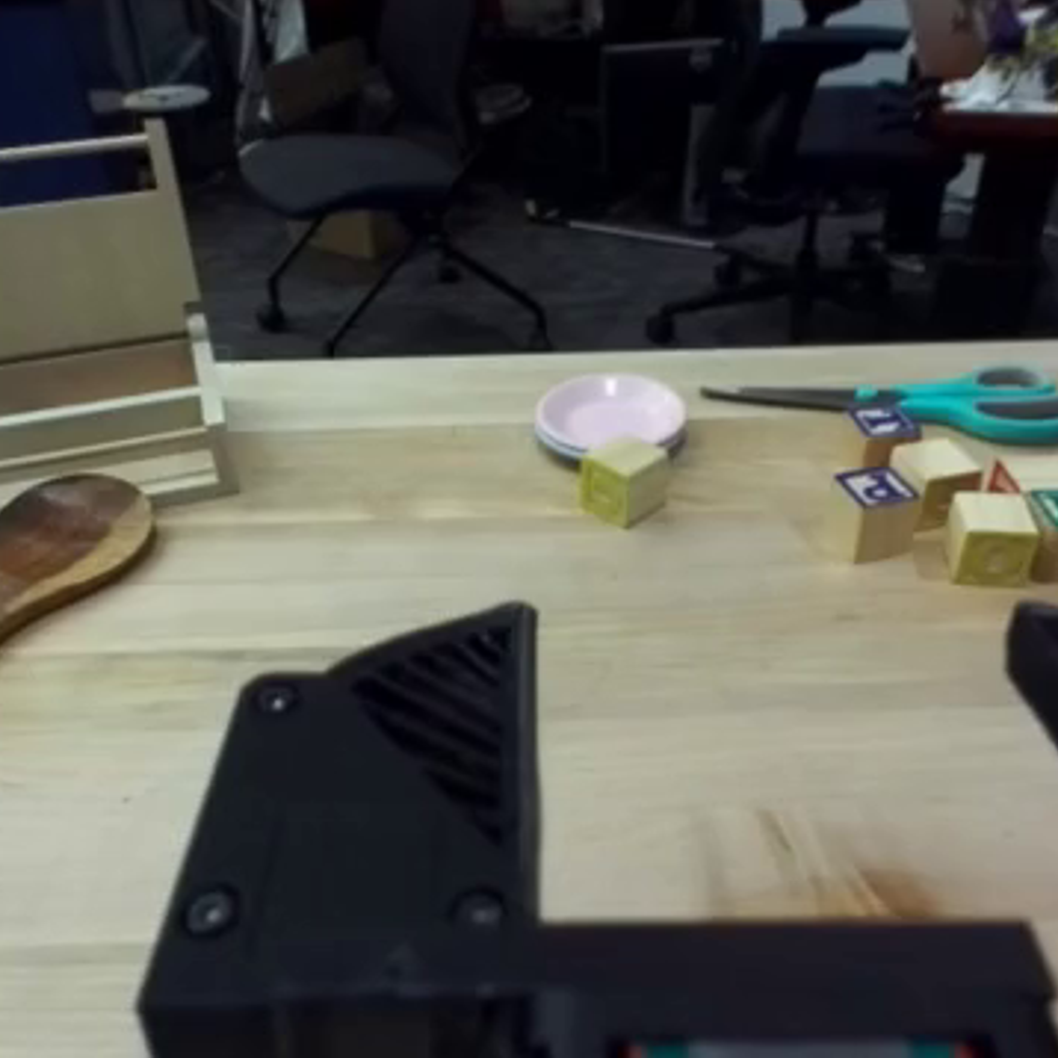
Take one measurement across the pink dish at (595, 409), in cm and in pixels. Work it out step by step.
True size: about 7.9 cm
Edge pixels: (536, 413), (684, 413)
Apparent size = 684 - 536 = 148 px
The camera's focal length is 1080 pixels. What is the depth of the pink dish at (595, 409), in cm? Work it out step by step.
Distance from the camera = focal length * true size / apparent size = 1080 * 7.9 / 148 = 57.6 cm
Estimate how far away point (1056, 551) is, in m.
0.462
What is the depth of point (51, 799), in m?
0.386
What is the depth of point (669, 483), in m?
0.546
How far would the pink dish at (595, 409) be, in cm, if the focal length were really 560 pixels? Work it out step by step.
Distance from the camera = focal length * true size / apparent size = 560 * 7.9 / 148 = 29.9 cm
